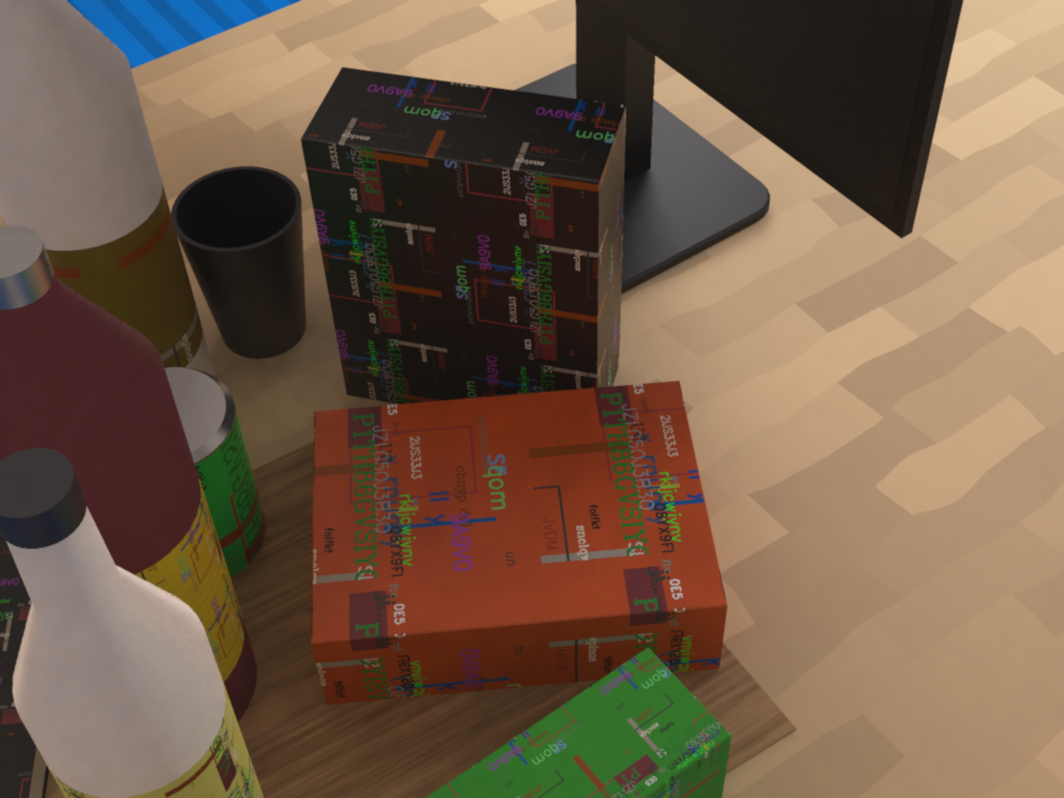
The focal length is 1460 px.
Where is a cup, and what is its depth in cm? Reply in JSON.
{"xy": [252, 275], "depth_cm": 87.7}
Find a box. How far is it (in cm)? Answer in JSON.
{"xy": [467, 236], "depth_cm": 79.0}
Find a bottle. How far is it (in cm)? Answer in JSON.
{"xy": [111, 657], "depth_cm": 53.4}
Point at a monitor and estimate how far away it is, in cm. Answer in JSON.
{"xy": [780, 82], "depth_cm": 81.6}
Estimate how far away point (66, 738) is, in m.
0.547
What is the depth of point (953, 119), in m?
1.089
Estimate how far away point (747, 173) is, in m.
1.038
